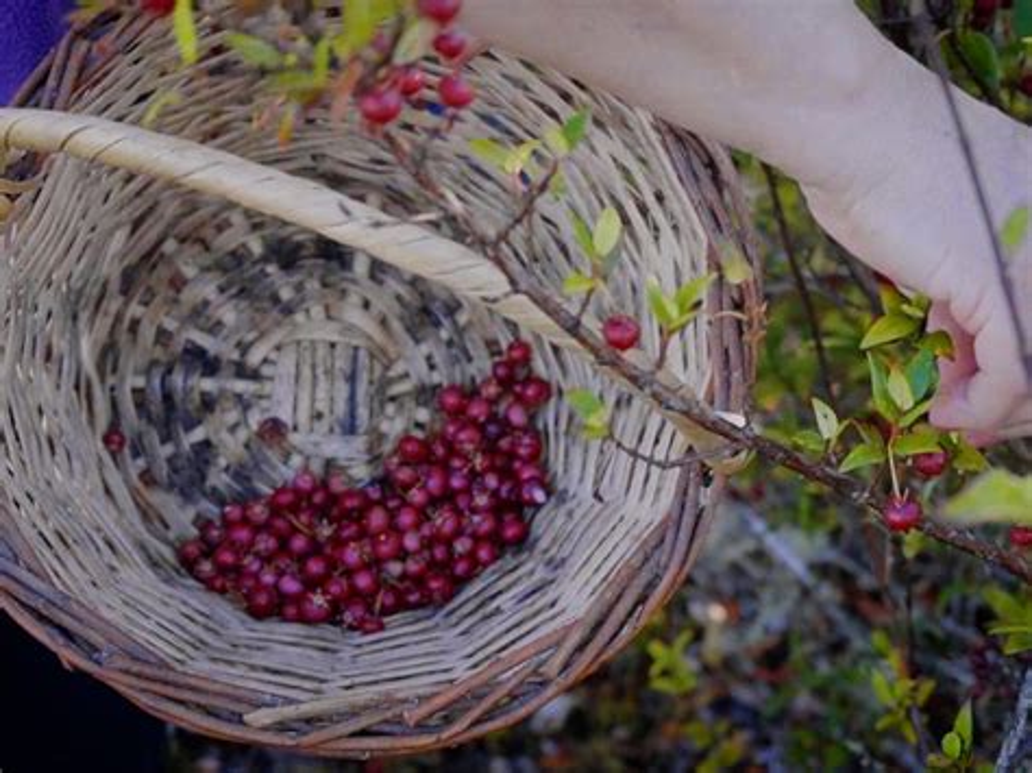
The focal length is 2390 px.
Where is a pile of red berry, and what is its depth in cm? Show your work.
Pixel: (388, 517)
Endpoints: (214, 591), (541, 438)
Span in pixels = sqrt((541 - 214)**2 + (591 - 438)**2) = 361 px
True span ~ 14.2 cm
Distance = focal length * true span / span in pixels = 2390 * 14.2 / 361 = 94.0 cm
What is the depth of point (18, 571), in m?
0.80
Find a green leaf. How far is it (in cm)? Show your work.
Pixel: (880, 388)
Endpoints: (871, 356), (889, 419)
Span in pixels = sqrt((889 - 871)**2 + (419 - 356)**2) = 66 px
True span ~ 2.0 cm
Distance = focal length * true span / span in pixels = 2390 * 2.0 / 66 = 72.4 cm
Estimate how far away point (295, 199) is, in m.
0.71
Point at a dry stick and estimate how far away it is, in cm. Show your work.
Pixel: (802, 286)
Endpoints: (765, 164), (837, 410)
Span in pixels = sqrt((837 - 765)**2 + (410 - 164)**2) = 256 px
True span ~ 9.7 cm
Distance = focal length * true span / span in pixels = 2390 * 9.7 / 256 = 90.6 cm
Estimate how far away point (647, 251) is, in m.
0.84
